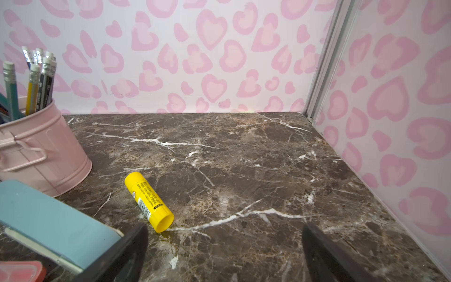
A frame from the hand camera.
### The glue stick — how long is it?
9.9 centimetres

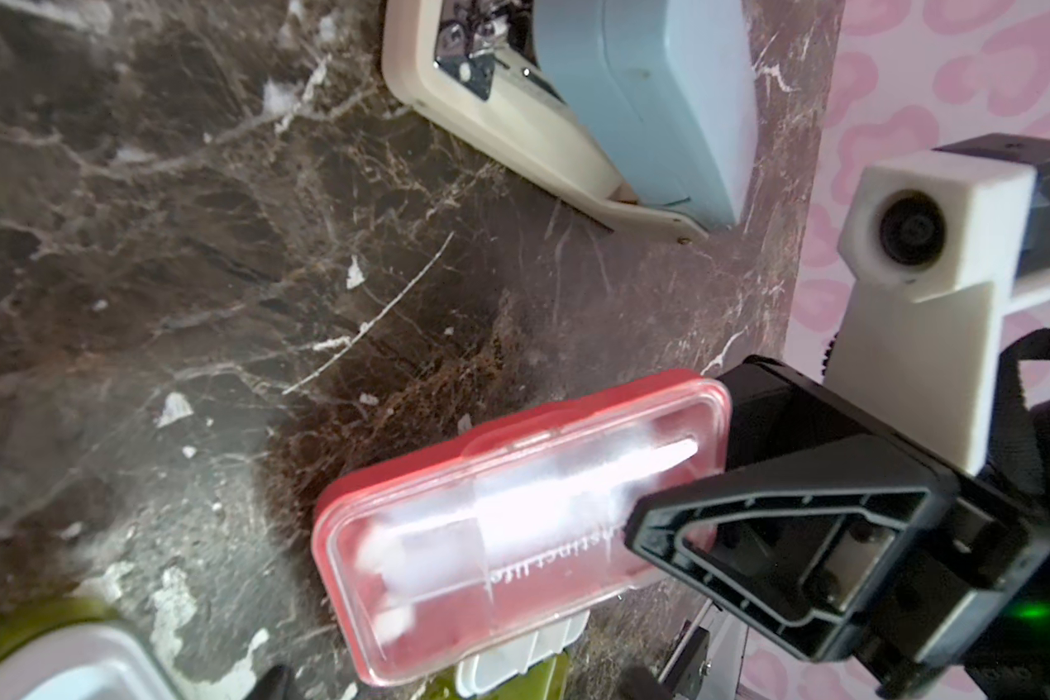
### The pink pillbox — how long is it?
11.3 centimetres

